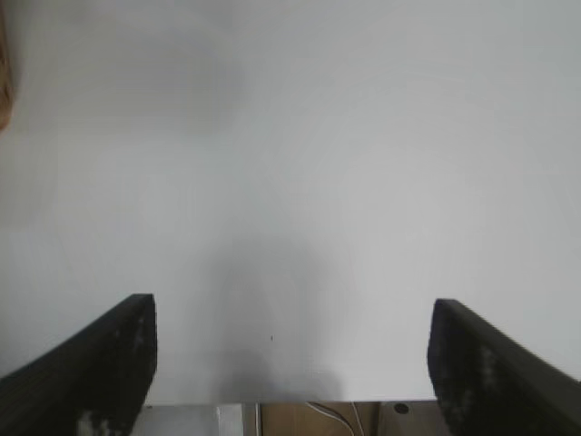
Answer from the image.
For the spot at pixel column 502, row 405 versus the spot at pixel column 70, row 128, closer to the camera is the spot at pixel column 502, row 405.
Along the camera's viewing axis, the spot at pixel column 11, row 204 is 29.6 cm out.
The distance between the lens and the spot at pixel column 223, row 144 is 29.3 cm.
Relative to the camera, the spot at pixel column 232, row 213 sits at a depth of 29.5 cm.
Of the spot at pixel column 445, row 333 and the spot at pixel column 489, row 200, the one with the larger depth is the spot at pixel column 489, row 200.
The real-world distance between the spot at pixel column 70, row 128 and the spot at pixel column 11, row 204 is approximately 6.1 cm.
